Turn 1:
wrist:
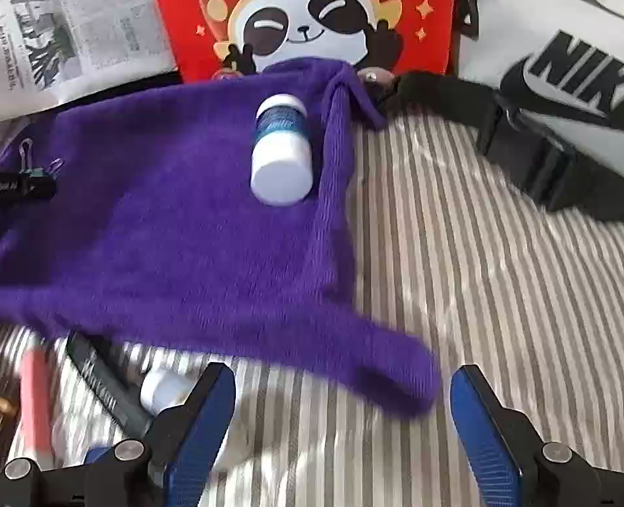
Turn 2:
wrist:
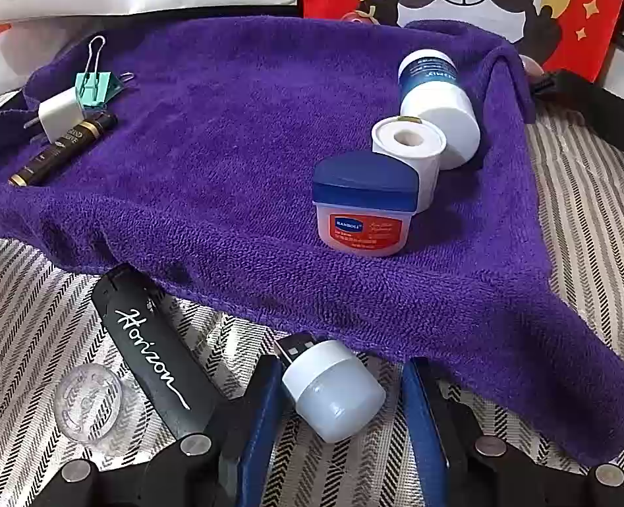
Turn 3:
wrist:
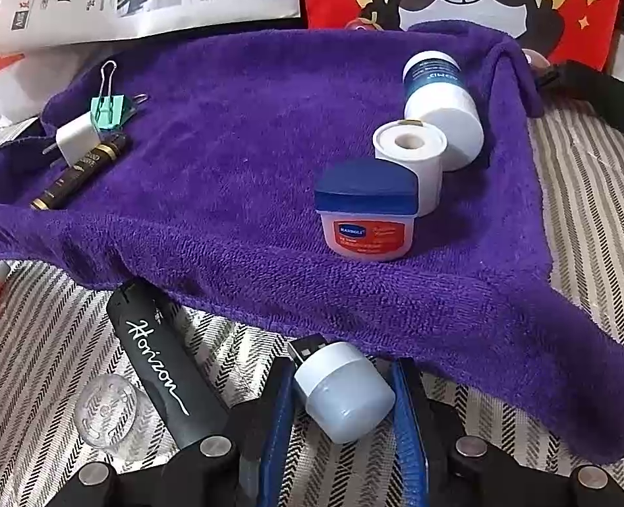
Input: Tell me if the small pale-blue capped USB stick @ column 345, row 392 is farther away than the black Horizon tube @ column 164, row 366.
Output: no
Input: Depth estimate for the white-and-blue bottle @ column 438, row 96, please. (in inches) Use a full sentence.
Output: The white-and-blue bottle @ column 438, row 96 appears at a camera distance of 6.6 inches.
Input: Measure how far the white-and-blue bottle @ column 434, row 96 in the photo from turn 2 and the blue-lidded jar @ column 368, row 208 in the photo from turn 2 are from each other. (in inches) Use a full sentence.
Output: The actual distance between the white-and-blue bottle @ column 434, row 96 in the photo from turn 2 and the blue-lidded jar @ column 368, row 208 in the photo from turn 2 is close to 2.9 inches.
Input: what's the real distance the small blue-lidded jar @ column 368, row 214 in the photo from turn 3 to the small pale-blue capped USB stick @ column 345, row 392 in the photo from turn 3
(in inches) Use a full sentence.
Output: A string stretched from the small blue-lidded jar @ column 368, row 214 in the photo from turn 3 to the small pale-blue capped USB stick @ column 345, row 392 in the photo from turn 3 would measure 2.4 inches.
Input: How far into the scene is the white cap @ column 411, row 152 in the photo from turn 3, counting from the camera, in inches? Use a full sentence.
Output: The estimated depth of the white cap @ column 411, row 152 in the photo from turn 3 from the camera is 5.8 inches.
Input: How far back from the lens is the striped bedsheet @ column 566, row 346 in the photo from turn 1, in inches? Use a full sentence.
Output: Seen from the camera, the striped bedsheet @ column 566, row 346 in the photo from turn 1 lies at a depth of 6.6 inches.
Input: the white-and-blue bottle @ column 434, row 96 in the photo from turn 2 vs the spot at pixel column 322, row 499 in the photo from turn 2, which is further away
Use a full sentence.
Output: When the white-and-blue bottle @ column 434, row 96 in the photo from turn 2 and the spot at pixel column 322, row 499 in the photo from turn 2 are compared by camera distance, the farther is the white-and-blue bottle @ column 434, row 96 in the photo from turn 2.
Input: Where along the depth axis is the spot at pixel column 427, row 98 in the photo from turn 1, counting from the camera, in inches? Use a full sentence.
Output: The distance between the lens and the spot at pixel column 427, row 98 in the photo from turn 1 is 11.2 inches.
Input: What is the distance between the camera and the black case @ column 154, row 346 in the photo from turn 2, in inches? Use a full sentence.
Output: The black case @ column 154, row 346 in the photo from turn 2 has a depth from the camera of 4.6 inches.
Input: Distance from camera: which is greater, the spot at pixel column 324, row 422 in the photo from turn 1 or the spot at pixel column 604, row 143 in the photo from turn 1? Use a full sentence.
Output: Ranking the spot at pixel column 324, row 422 in the photo from turn 1 and the spot at pixel column 604, row 143 in the photo from turn 1 by depth, the farther comes out as the spot at pixel column 604, row 143 in the photo from turn 1.
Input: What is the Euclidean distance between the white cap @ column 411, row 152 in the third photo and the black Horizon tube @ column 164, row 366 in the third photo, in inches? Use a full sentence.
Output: The direct distance between the white cap @ column 411, row 152 in the third photo and the black Horizon tube @ column 164, row 366 in the third photo works out to 4.6 inches.
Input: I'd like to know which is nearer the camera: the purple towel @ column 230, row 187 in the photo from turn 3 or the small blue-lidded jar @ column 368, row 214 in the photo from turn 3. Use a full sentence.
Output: Between the purple towel @ column 230, row 187 in the photo from turn 3 and the small blue-lidded jar @ column 368, row 214 in the photo from turn 3, the one that comes first in depth is the small blue-lidded jar.
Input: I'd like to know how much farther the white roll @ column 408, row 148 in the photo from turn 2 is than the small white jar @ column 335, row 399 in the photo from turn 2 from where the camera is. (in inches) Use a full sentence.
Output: Seen from the camera, the white roll @ column 408, row 148 in the photo from turn 2 lies further off than the small white jar @ column 335, row 399 in the photo from turn 2 by about 1.7 inches.
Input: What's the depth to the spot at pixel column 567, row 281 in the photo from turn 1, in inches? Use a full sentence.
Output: The z-distance from the camera to the spot at pixel column 567, row 281 in the photo from turn 1 is 7.5 inches.
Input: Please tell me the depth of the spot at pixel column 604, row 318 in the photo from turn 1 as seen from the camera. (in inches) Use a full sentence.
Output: Measured from the camera, the spot at pixel column 604, row 318 in the photo from turn 1 is 6.8 inches away.
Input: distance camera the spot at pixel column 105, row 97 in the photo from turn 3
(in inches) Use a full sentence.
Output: Seen from the camera, the spot at pixel column 105, row 97 in the photo from turn 3 lies at a depth of 10.6 inches.
